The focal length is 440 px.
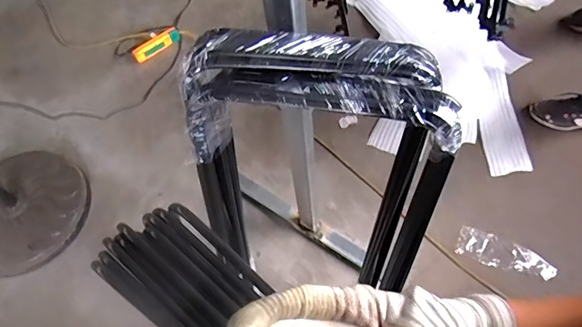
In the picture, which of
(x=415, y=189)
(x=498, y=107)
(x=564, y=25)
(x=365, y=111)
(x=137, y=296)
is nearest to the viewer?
(x=137, y=296)

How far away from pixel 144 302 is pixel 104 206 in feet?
3.794

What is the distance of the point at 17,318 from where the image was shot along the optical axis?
1.277 m

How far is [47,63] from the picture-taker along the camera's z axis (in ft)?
5.737

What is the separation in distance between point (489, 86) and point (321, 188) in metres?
0.744

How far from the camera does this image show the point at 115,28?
1802mm

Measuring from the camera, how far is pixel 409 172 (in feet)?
2.122

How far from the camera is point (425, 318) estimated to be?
249mm

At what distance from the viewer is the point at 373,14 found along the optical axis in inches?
69.39

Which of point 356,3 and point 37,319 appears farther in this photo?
point 356,3

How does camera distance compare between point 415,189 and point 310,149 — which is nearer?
point 415,189

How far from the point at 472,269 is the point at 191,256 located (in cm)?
106.3

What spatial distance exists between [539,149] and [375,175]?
0.585m

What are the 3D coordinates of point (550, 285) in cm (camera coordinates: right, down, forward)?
(75.3, 35.5, 127.0)

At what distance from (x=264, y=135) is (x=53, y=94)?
83.9 centimetres

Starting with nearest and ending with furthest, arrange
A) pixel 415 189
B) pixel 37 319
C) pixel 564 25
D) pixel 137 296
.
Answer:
pixel 137 296 < pixel 415 189 < pixel 37 319 < pixel 564 25

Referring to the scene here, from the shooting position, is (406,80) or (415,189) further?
(415,189)

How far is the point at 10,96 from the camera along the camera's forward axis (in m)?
1.657

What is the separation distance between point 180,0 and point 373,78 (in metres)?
1.516

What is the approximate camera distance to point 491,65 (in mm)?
1609

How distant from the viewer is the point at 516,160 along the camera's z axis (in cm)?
144.8

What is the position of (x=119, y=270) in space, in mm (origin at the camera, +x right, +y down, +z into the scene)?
(-163, 101, 417)

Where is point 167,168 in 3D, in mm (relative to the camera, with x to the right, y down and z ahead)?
(-406, 15, 1445)
